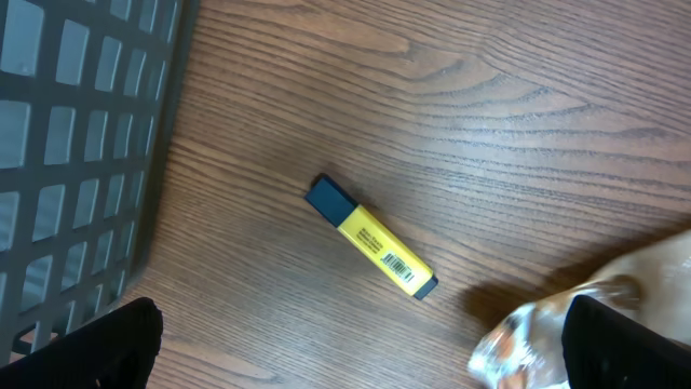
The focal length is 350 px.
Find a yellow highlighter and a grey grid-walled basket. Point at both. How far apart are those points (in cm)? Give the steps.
Yellow highlighter: at (339, 209), depth: about 25.1 cm
Grey grid-walled basket: at (94, 52), depth: about 15.5 cm
Gap in the image plane: about 13.0 cm
Depth gap = 25.1 - 15.5 = 9.6 cm
Total distance = sqrt(gap in the image plane^2 + depth gap^2) = sqrt(13.0^2 + 9.6^2) = 16.2 cm
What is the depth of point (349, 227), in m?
0.253
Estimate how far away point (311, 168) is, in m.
0.266
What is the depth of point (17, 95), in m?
0.124
